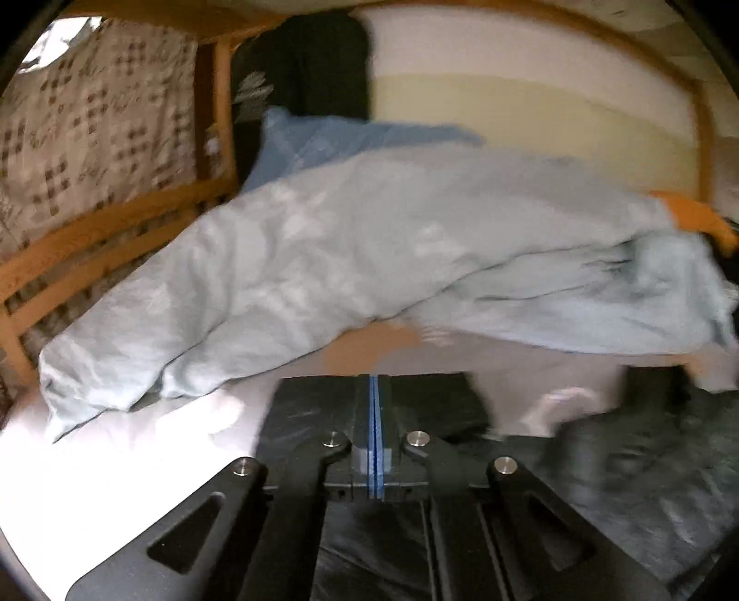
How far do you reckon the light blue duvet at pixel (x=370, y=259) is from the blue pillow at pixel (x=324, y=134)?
53.2 cm
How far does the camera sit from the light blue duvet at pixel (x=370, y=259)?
42.1 cm
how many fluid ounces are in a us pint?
there are 16 us fluid ounces in a us pint.
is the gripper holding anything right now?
no, its jaws are closed together with nothing between them.
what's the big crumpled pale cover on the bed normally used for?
keeping warm while sleeping
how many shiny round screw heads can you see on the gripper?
four
